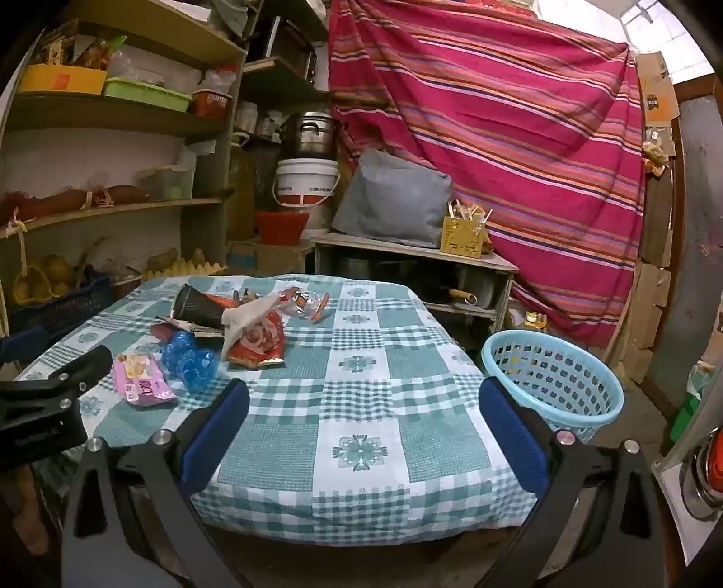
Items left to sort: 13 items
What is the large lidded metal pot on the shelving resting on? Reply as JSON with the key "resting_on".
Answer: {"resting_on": "a white bucket"}
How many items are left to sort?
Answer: There are 13 items left to sort.
Which one is closer up, the light blue basket at [553, 382] or the spot at pixel [242, 478]? Return JSON.
Answer: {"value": "spot at pixel [242, 478]"}
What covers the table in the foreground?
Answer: The table is covered with a green and white checked tablecloth with a floral pattern.
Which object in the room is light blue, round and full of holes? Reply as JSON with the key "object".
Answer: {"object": "plastic basket"}
